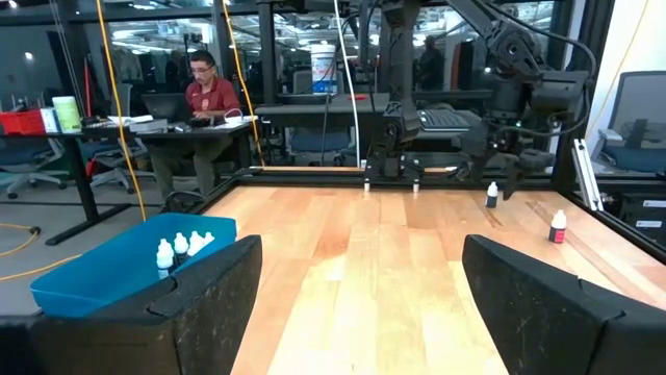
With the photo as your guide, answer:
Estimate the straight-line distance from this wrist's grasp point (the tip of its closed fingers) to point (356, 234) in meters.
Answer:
0.44

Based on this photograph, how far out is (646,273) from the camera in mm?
420

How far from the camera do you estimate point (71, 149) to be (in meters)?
2.45

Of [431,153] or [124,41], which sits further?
[124,41]

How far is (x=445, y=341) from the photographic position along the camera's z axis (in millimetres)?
323

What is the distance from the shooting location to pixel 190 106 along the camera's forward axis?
2397mm

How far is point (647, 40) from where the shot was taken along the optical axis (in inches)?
55.11

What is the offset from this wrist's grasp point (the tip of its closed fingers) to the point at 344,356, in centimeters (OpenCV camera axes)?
(-0.2, 13.2, 19.7)

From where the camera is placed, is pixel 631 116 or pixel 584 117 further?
pixel 631 116

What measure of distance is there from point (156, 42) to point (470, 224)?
11.842 feet

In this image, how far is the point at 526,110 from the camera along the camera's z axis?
55.2cm

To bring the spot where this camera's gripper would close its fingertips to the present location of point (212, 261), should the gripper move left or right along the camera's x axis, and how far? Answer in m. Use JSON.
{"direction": "left", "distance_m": 0.041}

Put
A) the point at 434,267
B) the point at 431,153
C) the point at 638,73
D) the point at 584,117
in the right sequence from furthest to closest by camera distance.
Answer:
1. the point at 638,73
2. the point at 431,153
3. the point at 584,117
4. the point at 434,267

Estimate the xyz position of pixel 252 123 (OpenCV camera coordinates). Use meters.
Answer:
(-0.557, -0.449, 2.237)

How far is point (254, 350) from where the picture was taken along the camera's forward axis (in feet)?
1.03

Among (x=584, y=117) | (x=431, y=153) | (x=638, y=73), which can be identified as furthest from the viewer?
(x=638, y=73)

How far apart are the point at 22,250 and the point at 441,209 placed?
9.088 feet

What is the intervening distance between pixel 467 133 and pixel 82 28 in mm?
3994

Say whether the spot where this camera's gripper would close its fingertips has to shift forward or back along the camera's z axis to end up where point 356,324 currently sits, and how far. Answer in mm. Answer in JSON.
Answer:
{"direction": "forward", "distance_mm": 237}

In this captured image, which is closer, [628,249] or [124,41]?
[628,249]

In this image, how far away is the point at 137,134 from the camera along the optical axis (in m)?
1.99

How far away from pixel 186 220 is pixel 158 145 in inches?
85.59

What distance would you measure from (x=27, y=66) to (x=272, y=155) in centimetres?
284.8

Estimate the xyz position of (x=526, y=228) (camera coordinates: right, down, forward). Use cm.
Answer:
(31.1, 6.1, 54.9)

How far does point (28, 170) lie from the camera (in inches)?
125.65

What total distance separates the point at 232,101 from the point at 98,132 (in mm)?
874

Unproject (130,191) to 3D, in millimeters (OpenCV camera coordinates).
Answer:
(-1943, 0, 3162)
